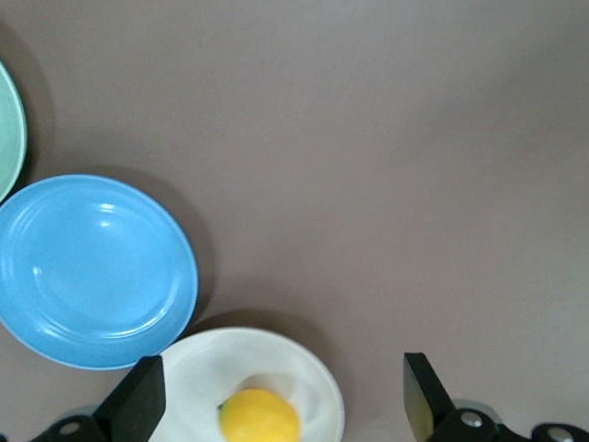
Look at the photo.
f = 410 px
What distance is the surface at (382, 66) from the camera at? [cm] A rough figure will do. 36cm
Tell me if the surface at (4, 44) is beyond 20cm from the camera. yes
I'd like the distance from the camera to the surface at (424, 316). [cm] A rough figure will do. 43cm
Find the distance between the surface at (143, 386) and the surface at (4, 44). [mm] 362mm
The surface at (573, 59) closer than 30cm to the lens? no
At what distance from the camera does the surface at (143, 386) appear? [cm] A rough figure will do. 13cm
